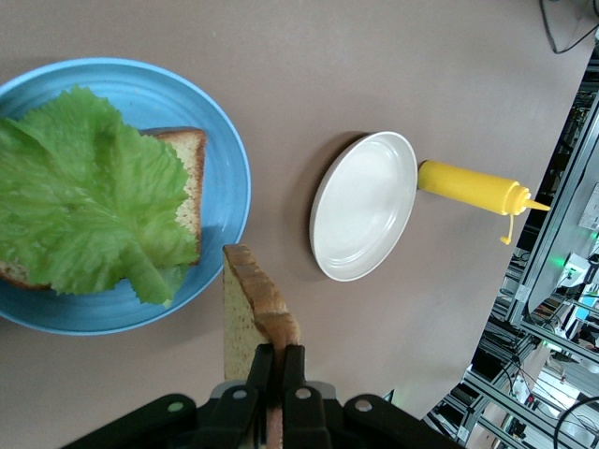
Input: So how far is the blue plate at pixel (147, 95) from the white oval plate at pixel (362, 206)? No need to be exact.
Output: 31 cm.
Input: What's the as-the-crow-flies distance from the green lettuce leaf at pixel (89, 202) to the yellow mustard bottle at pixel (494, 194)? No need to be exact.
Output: 47 cm.
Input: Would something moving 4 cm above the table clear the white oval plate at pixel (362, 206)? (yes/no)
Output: Yes.
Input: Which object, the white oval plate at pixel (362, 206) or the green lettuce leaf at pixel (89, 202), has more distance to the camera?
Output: The white oval plate.
